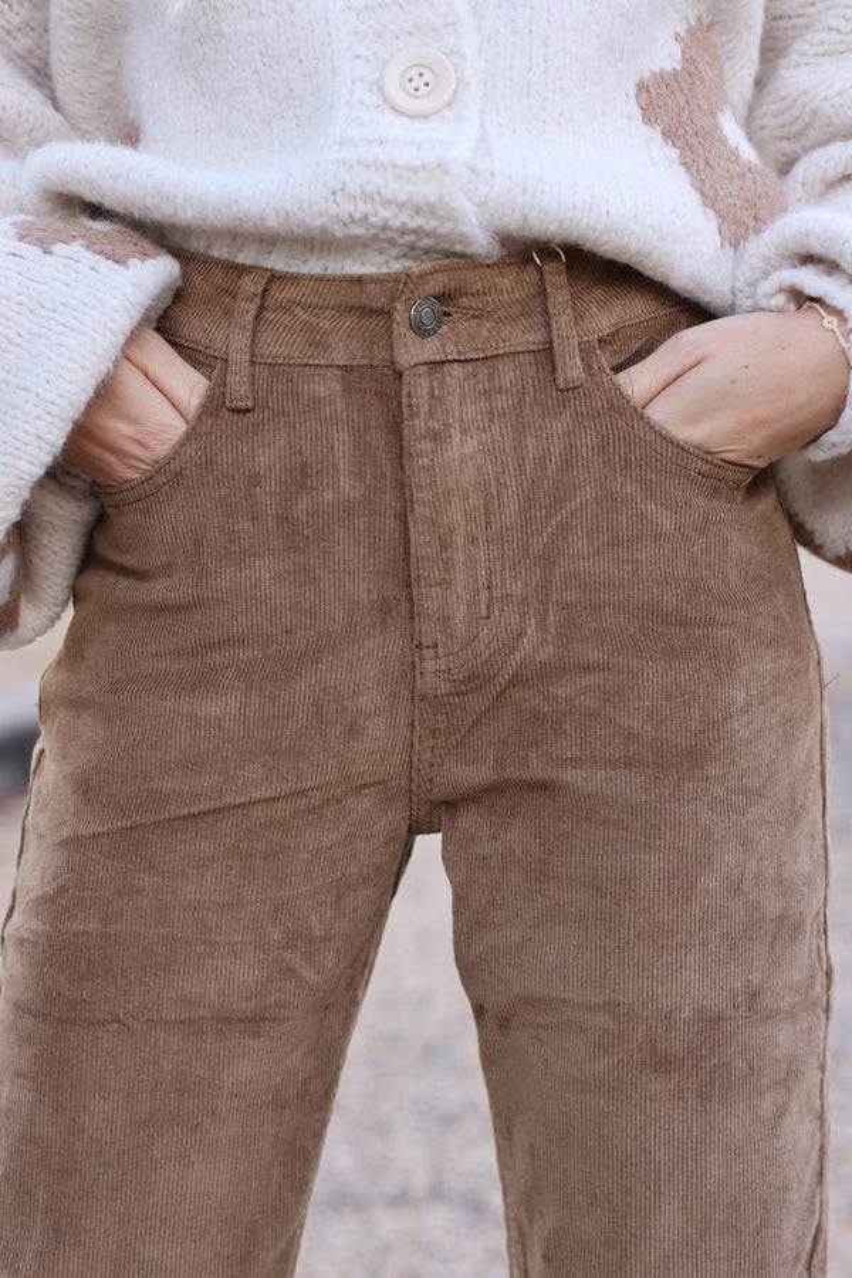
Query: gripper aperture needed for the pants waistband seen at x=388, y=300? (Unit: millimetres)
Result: Around 47 mm.
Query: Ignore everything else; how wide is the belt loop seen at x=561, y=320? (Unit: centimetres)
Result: Around 1.1 cm.
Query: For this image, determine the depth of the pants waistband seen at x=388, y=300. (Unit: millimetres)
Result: Around 1038 mm.
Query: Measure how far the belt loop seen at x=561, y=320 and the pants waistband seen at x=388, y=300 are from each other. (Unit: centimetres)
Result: Around 8.7 cm.
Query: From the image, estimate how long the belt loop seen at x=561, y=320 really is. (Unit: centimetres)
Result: Around 7.2 cm.
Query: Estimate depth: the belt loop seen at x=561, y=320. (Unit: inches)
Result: Around 40.6 in.
